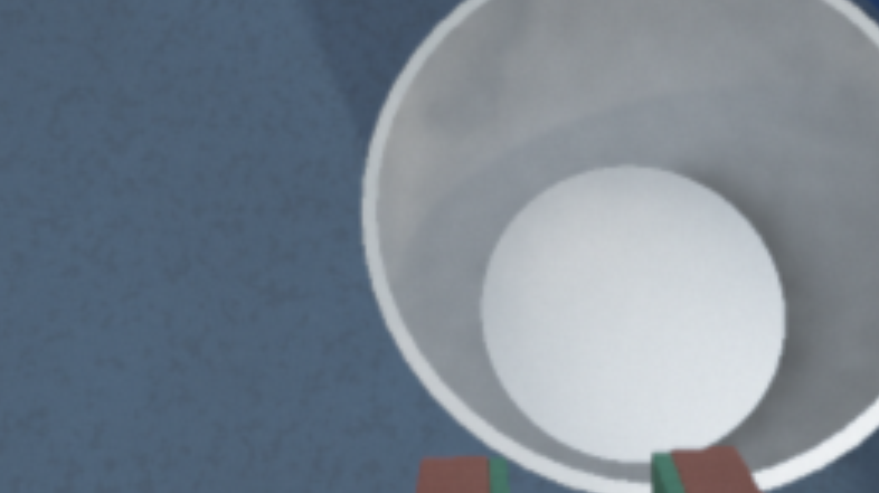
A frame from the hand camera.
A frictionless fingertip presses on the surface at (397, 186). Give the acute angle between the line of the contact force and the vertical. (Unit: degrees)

88°

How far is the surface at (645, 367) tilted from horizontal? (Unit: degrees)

0°

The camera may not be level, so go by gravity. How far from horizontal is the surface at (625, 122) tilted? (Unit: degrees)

82°

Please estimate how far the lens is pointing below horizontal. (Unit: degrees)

73°

